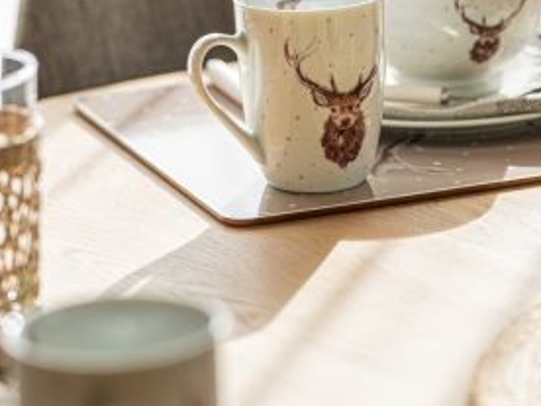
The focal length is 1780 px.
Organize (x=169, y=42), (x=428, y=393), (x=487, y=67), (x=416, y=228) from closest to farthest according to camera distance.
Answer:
(x=428, y=393) → (x=416, y=228) → (x=487, y=67) → (x=169, y=42)

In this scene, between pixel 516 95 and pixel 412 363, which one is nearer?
pixel 412 363

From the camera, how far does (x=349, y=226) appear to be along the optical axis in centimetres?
104

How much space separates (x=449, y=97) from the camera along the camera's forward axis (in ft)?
3.98

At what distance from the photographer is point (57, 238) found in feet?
3.44

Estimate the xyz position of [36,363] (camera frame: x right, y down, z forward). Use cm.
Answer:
(-8, 6, 62)

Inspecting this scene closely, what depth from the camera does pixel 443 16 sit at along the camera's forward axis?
3.88ft

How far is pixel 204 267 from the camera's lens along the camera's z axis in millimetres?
986

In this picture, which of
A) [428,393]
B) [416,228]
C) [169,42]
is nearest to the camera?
[428,393]

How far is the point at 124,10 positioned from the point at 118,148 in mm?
400

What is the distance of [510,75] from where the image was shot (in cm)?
125

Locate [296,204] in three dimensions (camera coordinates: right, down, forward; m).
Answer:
(0.02, 0.00, 1.07)

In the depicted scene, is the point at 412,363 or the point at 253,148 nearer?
the point at 412,363

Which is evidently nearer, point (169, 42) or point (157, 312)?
point (157, 312)

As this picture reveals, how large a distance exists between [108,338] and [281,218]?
1.31 ft

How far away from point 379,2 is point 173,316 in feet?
1.44

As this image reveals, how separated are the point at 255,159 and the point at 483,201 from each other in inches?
5.7

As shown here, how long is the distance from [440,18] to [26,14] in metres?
0.50

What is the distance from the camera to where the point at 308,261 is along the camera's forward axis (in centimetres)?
99

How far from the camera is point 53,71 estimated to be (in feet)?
5.16

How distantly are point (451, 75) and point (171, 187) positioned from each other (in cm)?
22

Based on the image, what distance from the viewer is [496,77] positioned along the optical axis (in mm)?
1235

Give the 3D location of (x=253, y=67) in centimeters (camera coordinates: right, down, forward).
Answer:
(-1, -8, 108)
